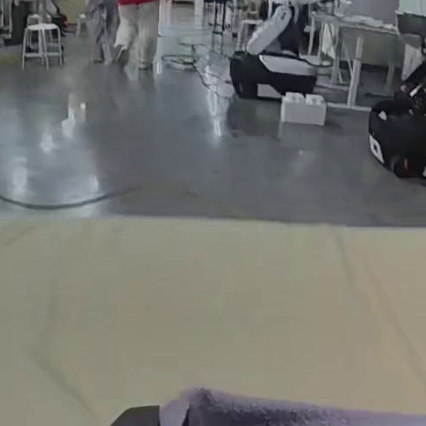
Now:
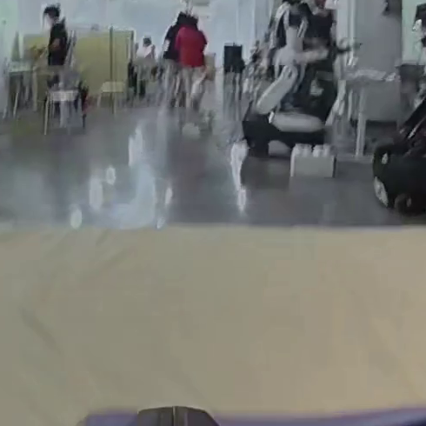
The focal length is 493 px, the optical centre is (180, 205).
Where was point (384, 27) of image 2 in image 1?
out of view
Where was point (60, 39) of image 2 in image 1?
out of view
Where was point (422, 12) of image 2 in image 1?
out of view
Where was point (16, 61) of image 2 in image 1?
out of view
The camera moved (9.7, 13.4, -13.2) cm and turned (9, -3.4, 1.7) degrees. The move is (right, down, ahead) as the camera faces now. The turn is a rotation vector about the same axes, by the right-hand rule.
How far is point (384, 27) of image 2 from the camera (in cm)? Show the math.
Match in image 1: out of view, so can't triangulate
Estimated depth ≈ 532.3 cm
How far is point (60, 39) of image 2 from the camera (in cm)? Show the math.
Match in image 1: out of view, so can't triangulate
Estimated depth ≈ 636.4 cm
